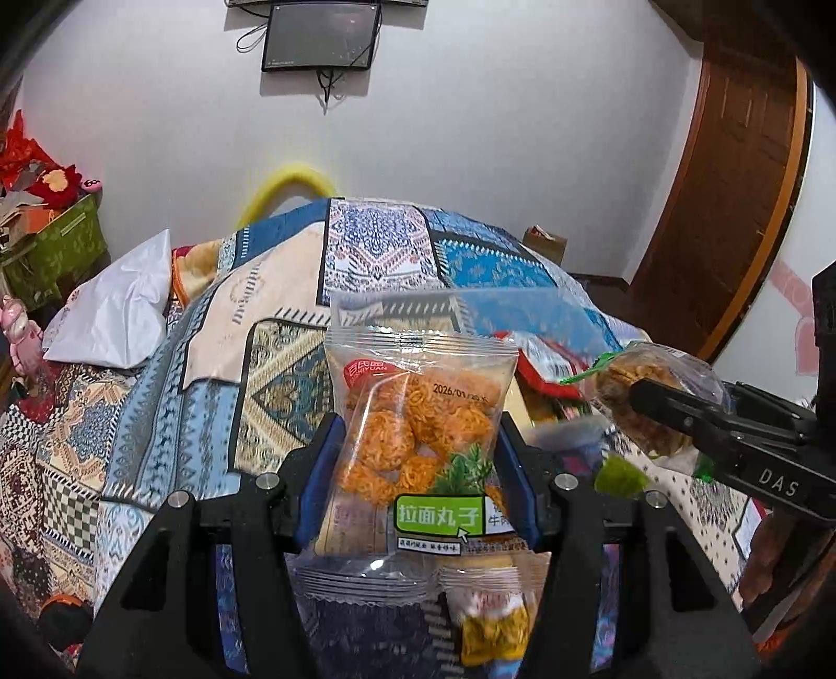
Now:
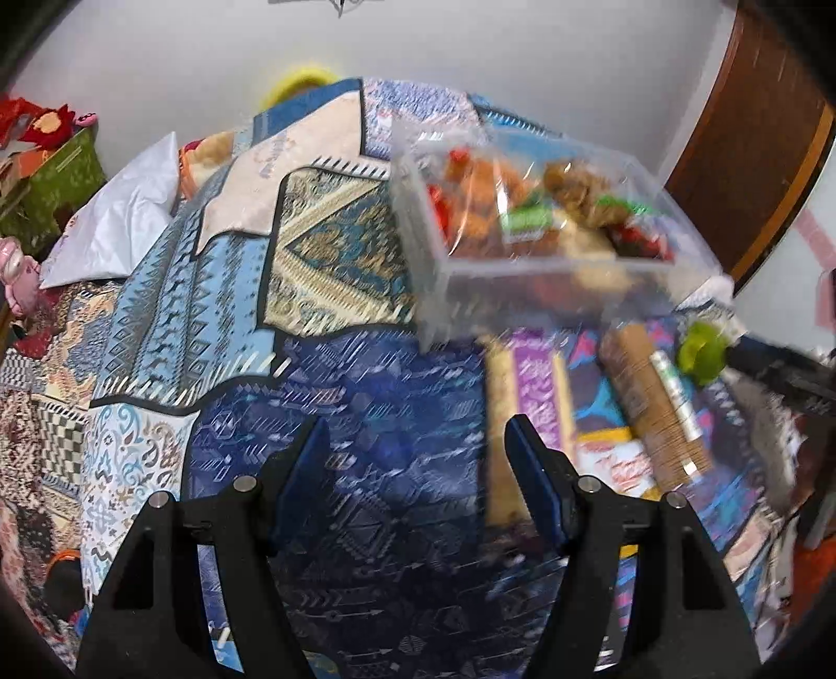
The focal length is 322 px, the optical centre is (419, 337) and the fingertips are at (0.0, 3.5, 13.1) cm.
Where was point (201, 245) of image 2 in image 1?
[186, 382]
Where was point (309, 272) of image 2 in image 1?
[269, 423]
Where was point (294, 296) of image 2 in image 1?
[258, 443]
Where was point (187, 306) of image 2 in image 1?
[177, 435]
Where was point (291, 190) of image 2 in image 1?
[256, 342]
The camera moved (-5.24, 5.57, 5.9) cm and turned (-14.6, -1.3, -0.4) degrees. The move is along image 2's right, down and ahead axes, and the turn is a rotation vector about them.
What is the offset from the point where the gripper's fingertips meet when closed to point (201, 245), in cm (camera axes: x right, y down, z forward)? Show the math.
In image 1: (186, 382)
Lens distortion: too large to triangulate
Estimated depth ≈ 22.7 cm
Right of the camera ≈ -19.1 cm
Down from the camera ≈ -8.0 cm
From the fingertips = (right, down, depth) − fingertips = (-19.1, -8.0, 22.7) − (0.0, 3.5, 13.1) = (-19.1, -11.5, 9.6) cm
Between the fingers? no
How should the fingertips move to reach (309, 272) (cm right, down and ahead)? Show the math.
In image 1: (269, 423)
Lens distortion: too large to triangulate
Estimated depth ≈ 22.6 cm
Right of the camera ≈ -8.2 cm
Down from the camera ≈ -4.8 cm
From the fingertips = (right, down, depth) − fingertips = (-8.2, -4.8, 22.6) − (0.0, 3.5, 13.1) = (-8.2, -8.3, 9.5) cm
Between the fingers? no
